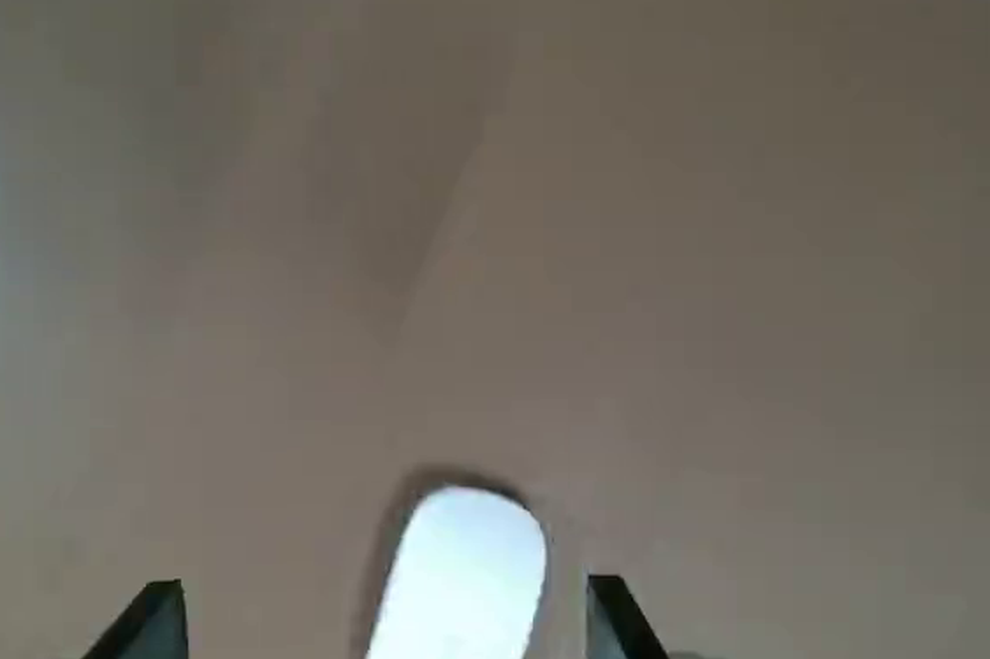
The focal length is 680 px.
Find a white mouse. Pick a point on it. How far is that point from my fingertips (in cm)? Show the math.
Where the fingertips would meet: pixel (392, 582), depth: about 15.6 cm
White mouse: pixel (465, 586), depth: about 26.2 cm
Forward = object depth - fingertip depth = 26.2 - 15.6 = 10.6 cm
Right of the fingertips: about 2.2 cm
Down from the fingertips: about 3.9 cm
Straight-line distance = sqrt(forward^2 + right^2 + down^2) = sqrt(10.6^2 + 2.2^2 + 3.9^2) = 11.5 cm
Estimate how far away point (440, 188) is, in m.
0.263
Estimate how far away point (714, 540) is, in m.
0.276
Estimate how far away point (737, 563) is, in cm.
27.7
